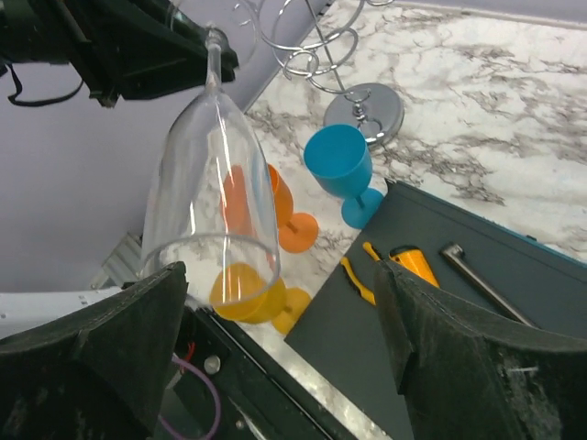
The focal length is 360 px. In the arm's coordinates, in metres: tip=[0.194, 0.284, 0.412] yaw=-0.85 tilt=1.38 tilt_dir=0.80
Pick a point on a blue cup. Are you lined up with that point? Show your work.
Blue cup: at (337, 158)
Going straight down, the gripper lands at: (410, 369)
Offset right in the image ≈ -0.045 m
Offset up in the image ≈ 0.271 m
Image right, in the arm's axes = (cos(yaw), sin(yaw)) = (cos(-0.85), sin(-0.85)) = (0.660, -0.751)
Image up, in the arm's axes = (-sin(yaw), cos(yaw)) = (0.751, 0.660)
Move = offset right × image right + offset up × image up = -0.045 × (0.660, -0.751) + 0.271 × (0.751, 0.660) = (0.174, 0.213) m
Target = tip + move = (0.194, 0.284) + (0.174, 0.213) = (0.368, 0.497) m
Distance to move = √(0.174² + 0.213²) = 0.275 m
Lined up (within 0.02 m)? 0.275 ≥ 0.02, so no
